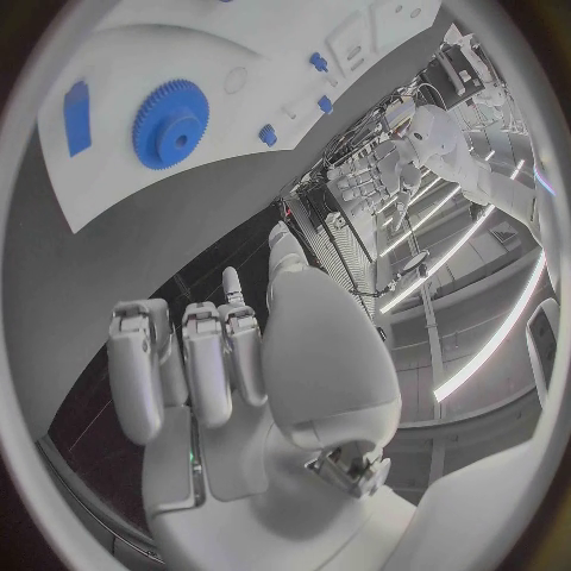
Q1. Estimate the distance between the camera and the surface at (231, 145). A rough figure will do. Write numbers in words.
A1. seventeen centimetres

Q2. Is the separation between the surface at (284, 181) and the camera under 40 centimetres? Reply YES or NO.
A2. NO

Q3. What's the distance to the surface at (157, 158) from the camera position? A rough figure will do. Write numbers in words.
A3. nine centimetres

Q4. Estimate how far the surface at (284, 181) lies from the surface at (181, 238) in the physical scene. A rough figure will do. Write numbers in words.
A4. forty-two centimetres

